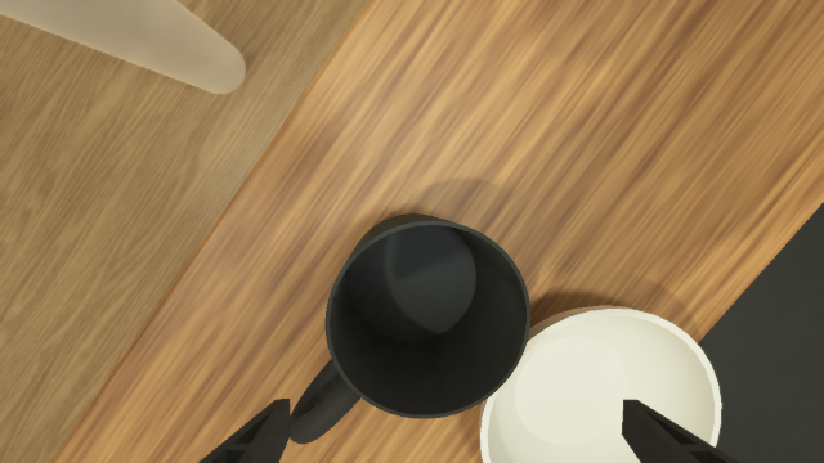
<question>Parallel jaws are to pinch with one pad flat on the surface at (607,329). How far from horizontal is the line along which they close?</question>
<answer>49°</answer>
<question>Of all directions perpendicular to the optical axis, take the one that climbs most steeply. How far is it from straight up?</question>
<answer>79°</answer>
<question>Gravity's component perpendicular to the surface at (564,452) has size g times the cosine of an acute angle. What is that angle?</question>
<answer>35°</answer>
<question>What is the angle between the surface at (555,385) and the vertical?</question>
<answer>90°</answer>
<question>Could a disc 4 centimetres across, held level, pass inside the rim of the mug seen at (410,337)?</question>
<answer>yes</answer>
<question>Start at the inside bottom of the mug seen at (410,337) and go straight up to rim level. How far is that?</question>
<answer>6 centimetres</answer>
